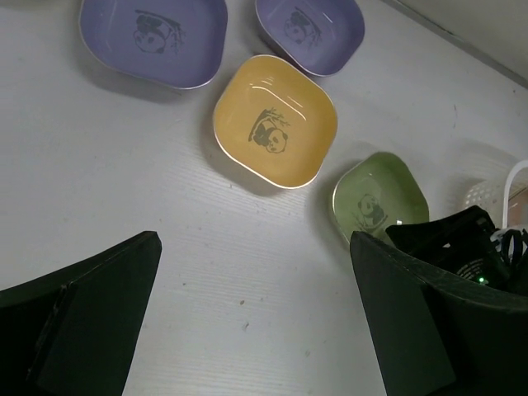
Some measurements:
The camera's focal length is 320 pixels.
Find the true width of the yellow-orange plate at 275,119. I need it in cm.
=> 14.0 centimeters
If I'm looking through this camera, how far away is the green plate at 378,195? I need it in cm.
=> 45.5 centimeters
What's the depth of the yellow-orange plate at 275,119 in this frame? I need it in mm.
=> 405 millimeters
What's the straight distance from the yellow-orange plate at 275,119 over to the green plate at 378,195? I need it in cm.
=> 18.1 centimeters
